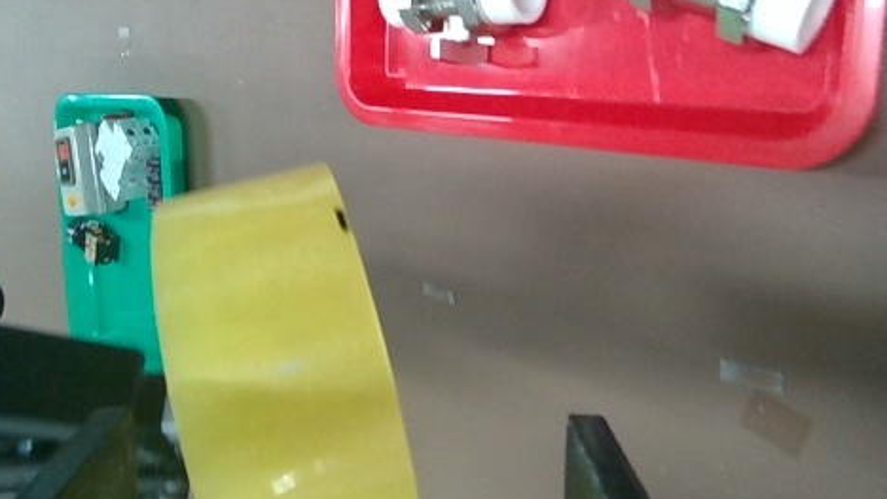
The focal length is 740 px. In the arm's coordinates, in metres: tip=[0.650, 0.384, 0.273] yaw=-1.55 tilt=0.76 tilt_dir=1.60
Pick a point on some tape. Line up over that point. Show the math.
Tape: pixel (285, 406)
Going straight down, the gripper lands at: (358, 429)
Error right in the image ≈ -0.010 m
Error up in the image ≈ 0.007 m
Image right, in the arm's axes = (cos(yaw), sin(yaw)) = (cos(-1.55), sin(-1.55)) = (0.021, -1.000)
Image up, in the arm's axes = (-sin(yaw), cos(yaw)) = (1.000, 0.021)
Move = error right * image right + error up * image up = -0.010 * (0.021, -1.000) + 0.007 * (1.000, 0.021) = (0.007, 0.010) m
Goal = tip + move = (0.650, 0.384) + (0.007, 0.010) = (0.657, 0.394) m
Distance to move = sqrt(0.007^2 + 0.010^2) = 0.012 m
Lined up already (within 0.02 m)? 0.012 < 0.02, so yes
